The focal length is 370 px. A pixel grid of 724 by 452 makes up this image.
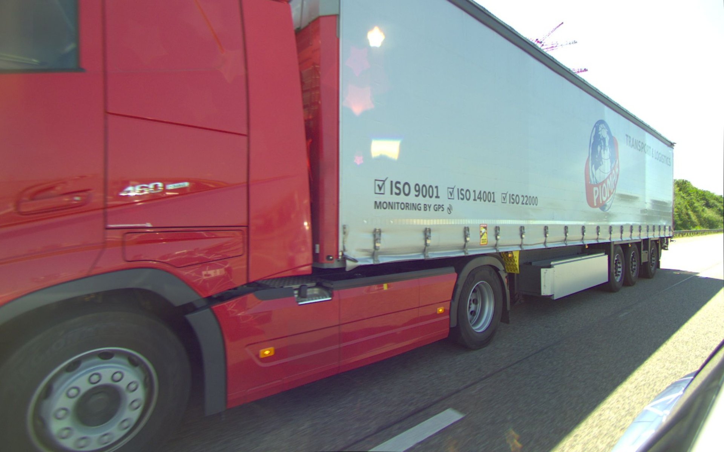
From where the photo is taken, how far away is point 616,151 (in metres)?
7.77

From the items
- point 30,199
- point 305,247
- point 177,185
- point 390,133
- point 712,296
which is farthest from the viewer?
point 712,296

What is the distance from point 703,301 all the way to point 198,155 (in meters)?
9.07

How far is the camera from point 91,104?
6.59 ft

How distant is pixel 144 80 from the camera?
2392mm

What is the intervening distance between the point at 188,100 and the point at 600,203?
7.37 m

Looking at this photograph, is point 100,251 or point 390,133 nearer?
point 100,251

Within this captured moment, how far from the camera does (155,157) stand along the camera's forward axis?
218 cm

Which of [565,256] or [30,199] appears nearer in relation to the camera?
[30,199]

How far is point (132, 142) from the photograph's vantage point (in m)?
2.11

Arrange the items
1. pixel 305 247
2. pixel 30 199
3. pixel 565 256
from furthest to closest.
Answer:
pixel 565 256, pixel 305 247, pixel 30 199

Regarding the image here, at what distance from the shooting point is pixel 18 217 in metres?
1.86

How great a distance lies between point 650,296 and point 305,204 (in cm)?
777

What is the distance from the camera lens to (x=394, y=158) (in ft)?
11.3

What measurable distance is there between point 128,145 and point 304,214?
122cm

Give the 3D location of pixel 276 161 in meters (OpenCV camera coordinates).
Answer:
(-0.58, -0.42, 2.70)

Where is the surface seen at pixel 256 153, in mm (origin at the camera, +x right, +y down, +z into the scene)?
(-697, -455, 2586)

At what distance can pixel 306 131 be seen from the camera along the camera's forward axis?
9.43 feet

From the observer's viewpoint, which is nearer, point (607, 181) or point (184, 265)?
point (184, 265)

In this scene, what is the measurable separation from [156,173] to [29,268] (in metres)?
0.76

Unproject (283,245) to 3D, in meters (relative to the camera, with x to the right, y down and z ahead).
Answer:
(-0.53, 0.17, 2.72)

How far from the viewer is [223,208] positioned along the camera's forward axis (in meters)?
2.45

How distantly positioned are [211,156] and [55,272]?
101 centimetres
